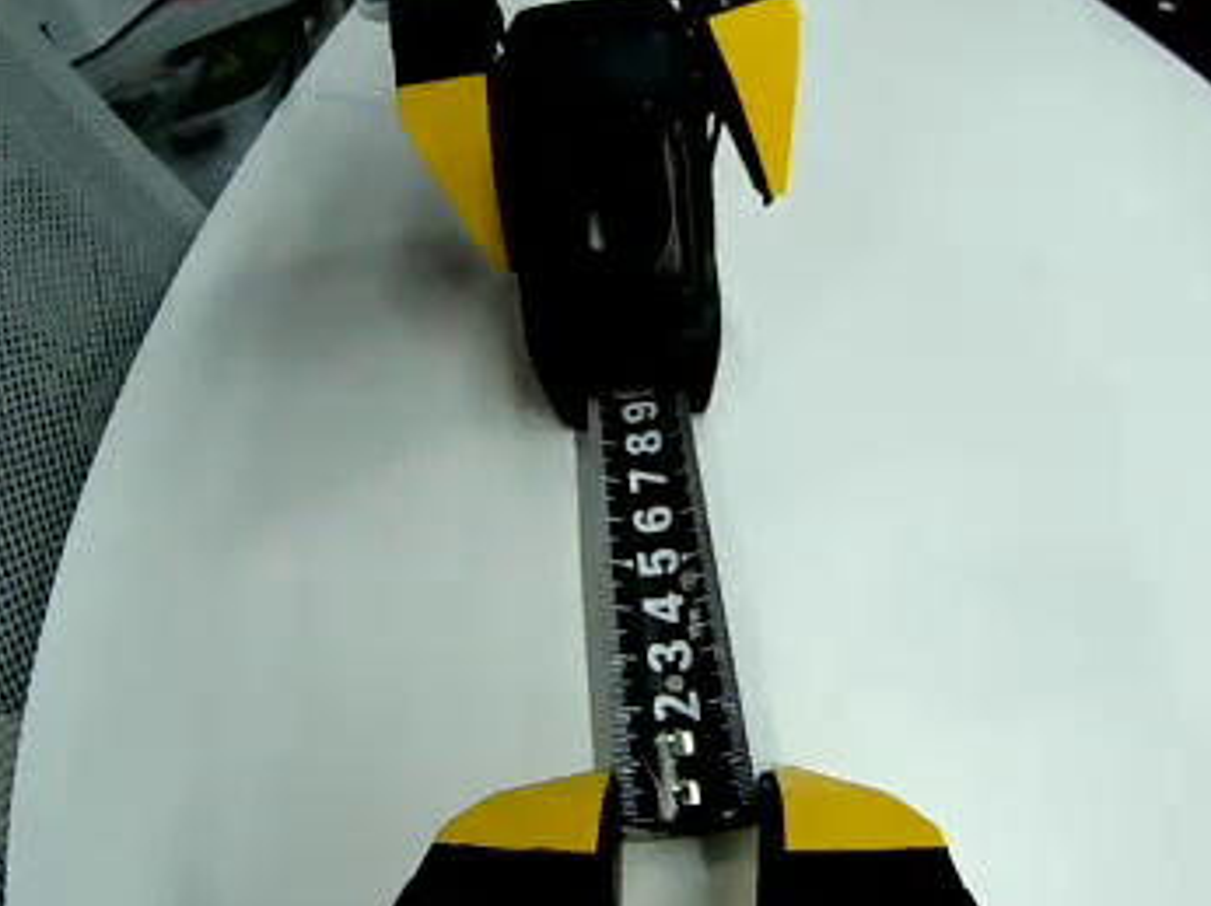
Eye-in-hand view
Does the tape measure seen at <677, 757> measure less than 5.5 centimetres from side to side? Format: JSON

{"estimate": true}

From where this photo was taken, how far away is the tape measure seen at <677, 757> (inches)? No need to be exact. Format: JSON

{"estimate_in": 5}

